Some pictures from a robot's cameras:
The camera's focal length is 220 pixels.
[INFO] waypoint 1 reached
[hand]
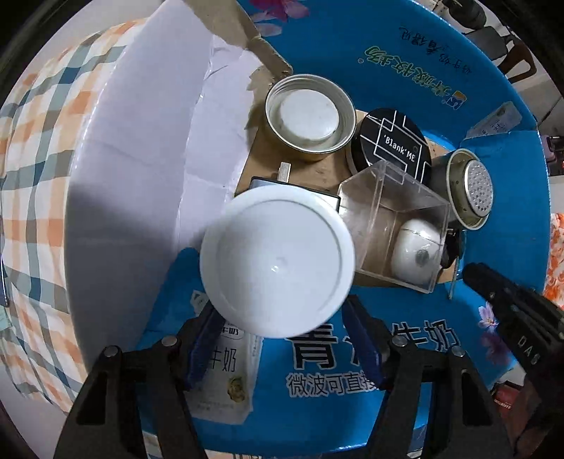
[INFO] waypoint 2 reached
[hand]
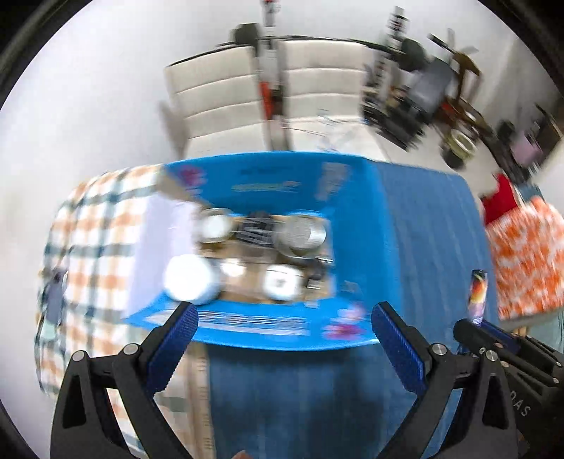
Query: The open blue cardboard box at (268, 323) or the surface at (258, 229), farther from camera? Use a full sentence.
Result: Measured from the camera, the farther of the open blue cardboard box at (268, 323) and the surface at (258, 229) is the surface at (258, 229).
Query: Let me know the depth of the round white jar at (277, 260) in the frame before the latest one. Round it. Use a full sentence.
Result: The round white jar at (277, 260) in the frame before the latest one has a depth from the camera of 9 centimetres.
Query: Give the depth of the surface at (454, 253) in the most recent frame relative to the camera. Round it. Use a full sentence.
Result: From the look of it, the surface at (454, 253) in the most recent frame is 34 centimetres from the camera.
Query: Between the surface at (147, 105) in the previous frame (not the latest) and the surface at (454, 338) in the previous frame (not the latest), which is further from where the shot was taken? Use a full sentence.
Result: Comparing the surface at (147, 105) in the previous frame (not the latest) and the surface at (454, 338) in the previous frame (not the latest), the more distant object is the surface at (454, 338) in the previous frame (not the latest).
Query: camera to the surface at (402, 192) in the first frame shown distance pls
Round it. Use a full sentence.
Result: In camera coordinates, the surface at (402, 192) in the first frame shown has a depth of 14 centimetres.
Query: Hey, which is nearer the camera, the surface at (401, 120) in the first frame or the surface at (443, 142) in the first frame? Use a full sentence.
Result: Between the surface at (401, 120) in the first frame and the surface at (443, 142) in the first frame, the lens is nearest to the surface at (401, 120) in the first frame.
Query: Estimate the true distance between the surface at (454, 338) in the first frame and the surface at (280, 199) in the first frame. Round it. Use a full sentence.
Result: The surface at (454, 338) in the first frame and the surface at (280, 199) in the first frame sit about 16 centimetres from each other.
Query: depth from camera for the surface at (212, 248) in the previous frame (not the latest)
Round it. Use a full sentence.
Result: The distance from the camera to the surface at (212, 248) in the previous frame (not the latest) is 8 centimetres.
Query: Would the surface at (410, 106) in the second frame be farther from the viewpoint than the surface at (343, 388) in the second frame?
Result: yes
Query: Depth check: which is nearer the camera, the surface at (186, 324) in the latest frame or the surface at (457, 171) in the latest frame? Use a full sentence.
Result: The nearer to the camera, of the surface at (186, 324) in the latest frame and the surface at (457, 171) in the latest frame, is the surface at (186, 324) in the latest frame.
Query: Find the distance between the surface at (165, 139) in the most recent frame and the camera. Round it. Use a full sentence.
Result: From the look of it, the surface at (165, 139) in the most recent frame is 95 centimetres from the camera.
